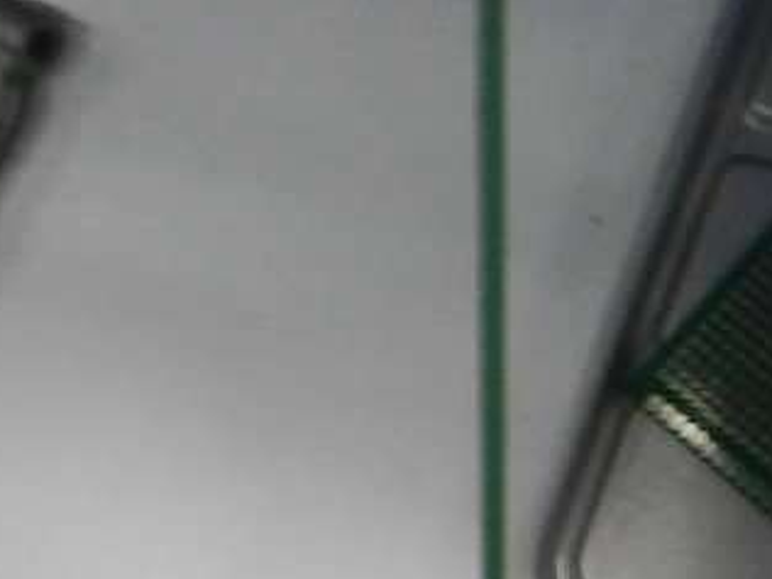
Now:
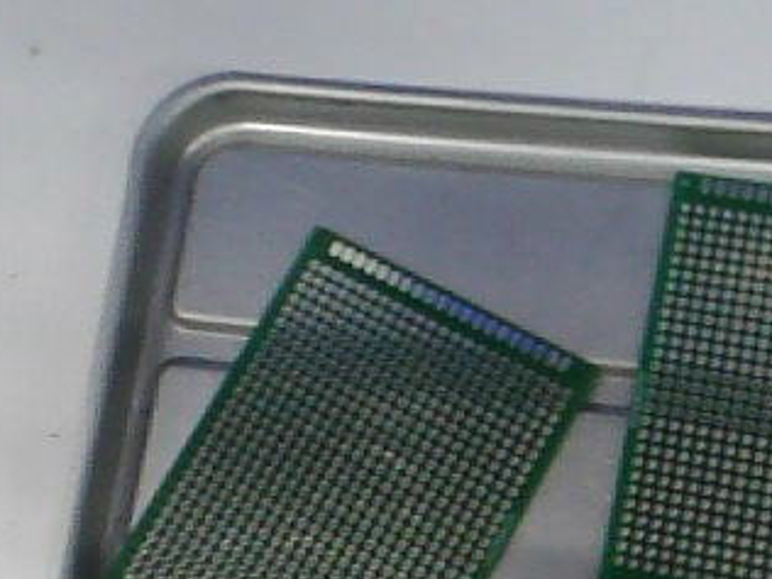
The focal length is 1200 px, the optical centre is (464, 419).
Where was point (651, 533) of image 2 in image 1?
out of view
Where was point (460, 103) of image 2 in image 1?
out of view
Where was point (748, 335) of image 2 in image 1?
out of view
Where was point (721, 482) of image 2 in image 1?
out of view
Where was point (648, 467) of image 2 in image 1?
out of view
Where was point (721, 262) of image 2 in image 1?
out of view
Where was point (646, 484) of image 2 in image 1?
out of view
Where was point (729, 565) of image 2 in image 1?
out of view
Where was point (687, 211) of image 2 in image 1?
out of view
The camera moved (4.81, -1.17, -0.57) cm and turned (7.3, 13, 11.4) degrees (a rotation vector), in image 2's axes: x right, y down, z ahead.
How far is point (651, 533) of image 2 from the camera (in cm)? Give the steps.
In image 1: out of view, so can't triangulate
Depth by eye ≈ 21.0 cm
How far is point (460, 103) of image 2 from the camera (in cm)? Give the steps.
In image 1: out of view, so can't triangulate
Depth by eye ≈ 22.7 cm
